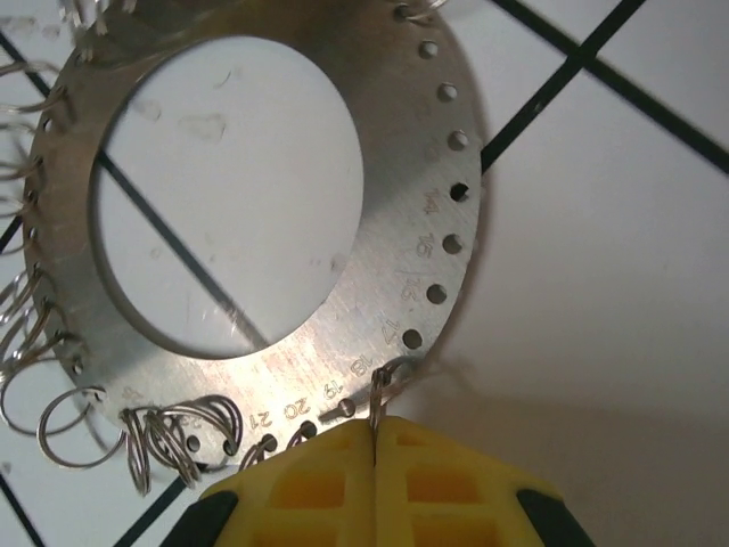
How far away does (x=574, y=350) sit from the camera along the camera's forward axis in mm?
95

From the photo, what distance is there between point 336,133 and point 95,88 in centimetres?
8.1

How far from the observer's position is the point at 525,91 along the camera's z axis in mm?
99

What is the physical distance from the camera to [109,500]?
13.1 cm

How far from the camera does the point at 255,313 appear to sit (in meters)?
0.118

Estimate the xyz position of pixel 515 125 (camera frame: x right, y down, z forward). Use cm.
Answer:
(3.4, -3.4, 10.0)

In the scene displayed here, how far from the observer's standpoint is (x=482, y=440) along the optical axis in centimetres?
10.0

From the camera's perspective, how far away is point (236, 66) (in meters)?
0.122

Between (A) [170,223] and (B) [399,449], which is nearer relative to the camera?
(B) [399,449]

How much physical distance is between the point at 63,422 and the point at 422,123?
5.40 inches

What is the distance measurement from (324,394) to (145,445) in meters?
0.057

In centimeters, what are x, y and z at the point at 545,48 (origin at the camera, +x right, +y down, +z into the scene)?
(4.0, -5.1, 9.8)

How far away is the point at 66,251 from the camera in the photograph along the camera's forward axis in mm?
137

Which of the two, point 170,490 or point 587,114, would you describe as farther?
point 170,490

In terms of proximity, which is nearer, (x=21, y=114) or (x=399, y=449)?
(x=399, y=449)

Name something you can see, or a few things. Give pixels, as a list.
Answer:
- keyring (377, 398)

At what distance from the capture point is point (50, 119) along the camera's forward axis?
0.459ft
